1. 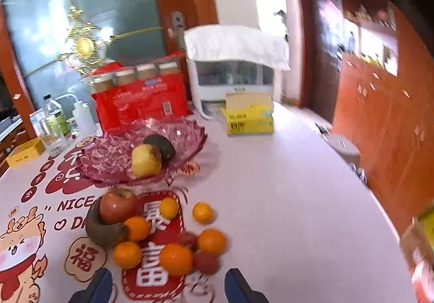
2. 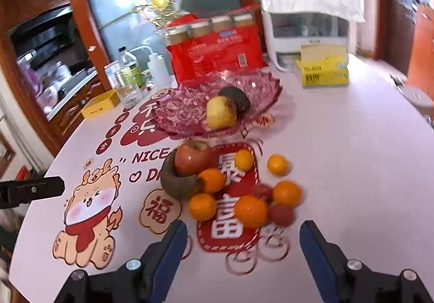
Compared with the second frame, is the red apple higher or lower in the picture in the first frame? lower
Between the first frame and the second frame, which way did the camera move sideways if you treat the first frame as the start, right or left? left
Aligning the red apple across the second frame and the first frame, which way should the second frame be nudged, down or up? down
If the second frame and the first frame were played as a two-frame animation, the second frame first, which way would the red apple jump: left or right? left
